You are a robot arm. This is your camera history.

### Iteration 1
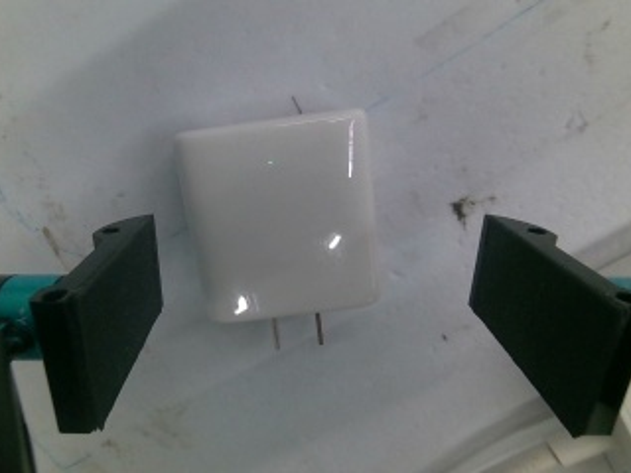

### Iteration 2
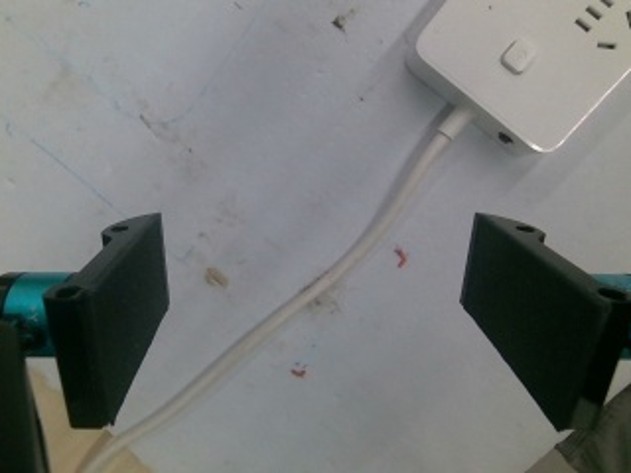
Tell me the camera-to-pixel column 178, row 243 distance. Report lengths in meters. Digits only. 0.26
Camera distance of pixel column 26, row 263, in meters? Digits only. 0.27
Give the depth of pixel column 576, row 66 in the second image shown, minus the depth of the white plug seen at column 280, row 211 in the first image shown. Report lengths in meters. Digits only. 0.11
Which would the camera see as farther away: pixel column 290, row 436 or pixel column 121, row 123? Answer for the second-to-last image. pixel column 290, row 436
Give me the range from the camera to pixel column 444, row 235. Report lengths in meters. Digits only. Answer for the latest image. 0.25
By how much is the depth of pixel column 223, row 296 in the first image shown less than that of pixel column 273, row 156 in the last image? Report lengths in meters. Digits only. 0.15
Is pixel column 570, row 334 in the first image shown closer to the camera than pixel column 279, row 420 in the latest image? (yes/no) yes
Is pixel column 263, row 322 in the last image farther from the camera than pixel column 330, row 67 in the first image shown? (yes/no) yes
